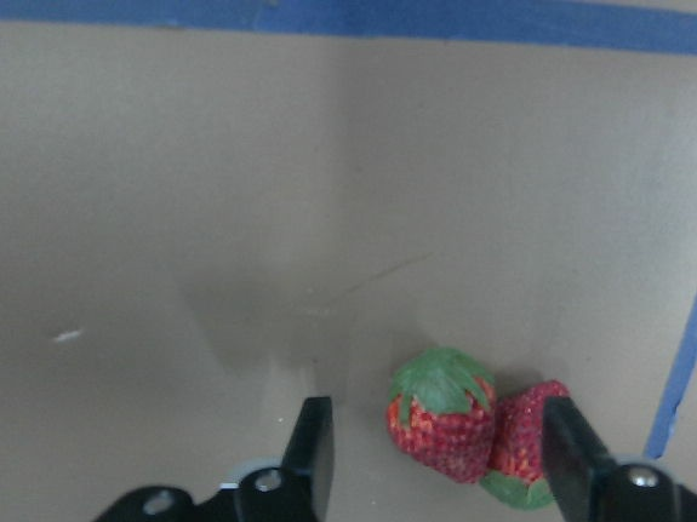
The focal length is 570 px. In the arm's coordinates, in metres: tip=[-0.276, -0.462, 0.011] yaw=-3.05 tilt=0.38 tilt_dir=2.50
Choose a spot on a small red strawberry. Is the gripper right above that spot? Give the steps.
Small red strawberry: at (440, 417)
Where the gripper would land: (438, 426)
Error right in the image ≈ -0.003 m
Error up in the image ≈ 0.011 m
Image right, in the arm's axes = (cos(yaw), sin(yaw)) = (cos(-3.05), sin(-3.05)) = (-0.996, -0.091)
Image up, in the arm's axes = (-sin(yaw), cos(yaw)) = (0.091, -0.996)
Move = error right · image right + error up · image up = -0.003 · (-0.996, -0.091) + 0.011 · (0.091, -0.996) = (0.004, -0.011) m
New position = tip + move = (-0.276, -0.462) + (0.004, -0.011) = (-0.272, -0.473) m
Distance to move = √(0.004² + (-0.011)²) = 0.012 m
Lined up (within 0.02 m)? 0.012 < 0.02, so yes
